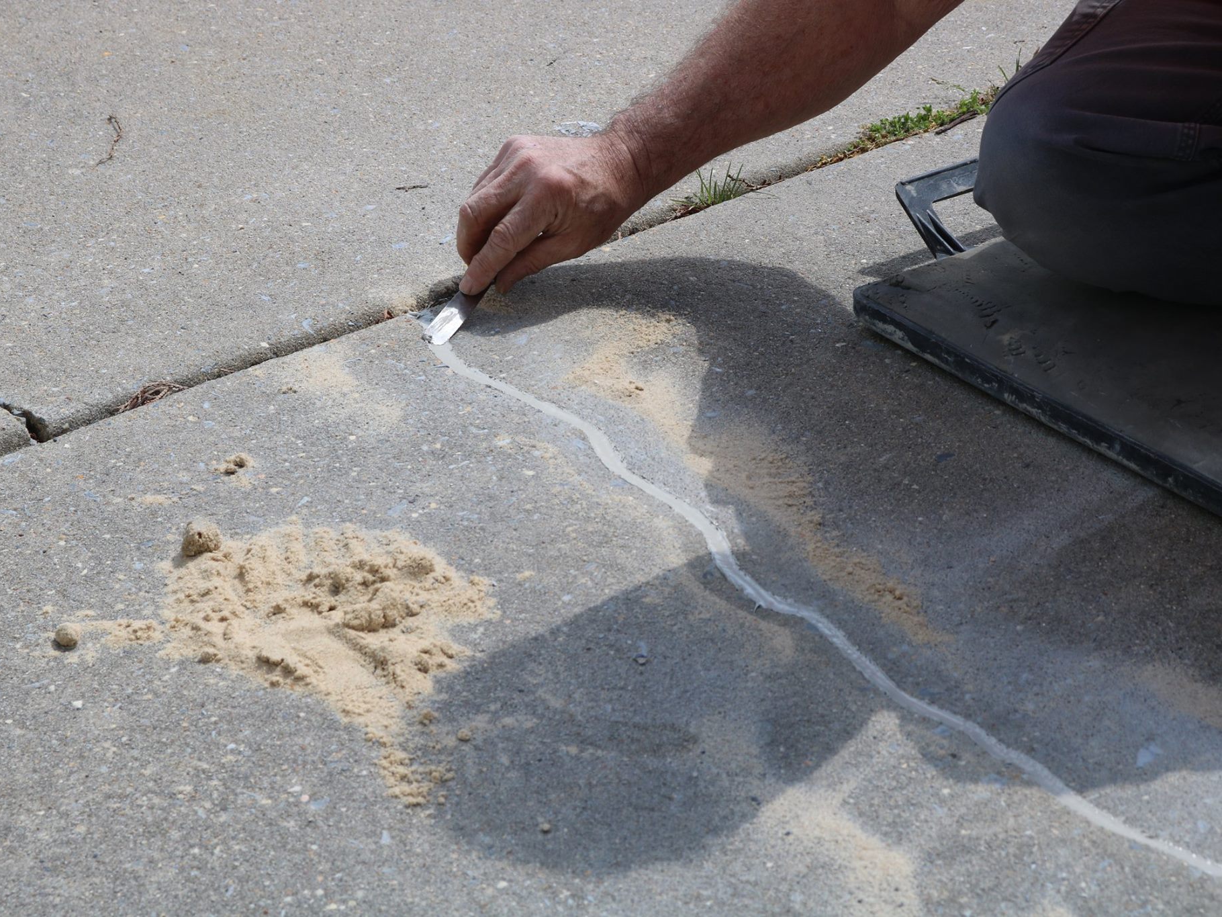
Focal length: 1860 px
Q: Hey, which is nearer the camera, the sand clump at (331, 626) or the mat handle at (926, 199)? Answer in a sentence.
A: Measured from the camera, the closer of the sand clump at (331, 626) and the mat handle at (926, 199) is the sand clump.
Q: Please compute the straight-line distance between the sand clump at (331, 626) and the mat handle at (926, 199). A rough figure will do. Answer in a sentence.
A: In the real scene, the sand clump at (331, 626) and the mat handle at (926, 199) are separated by 53 cm, point to point.
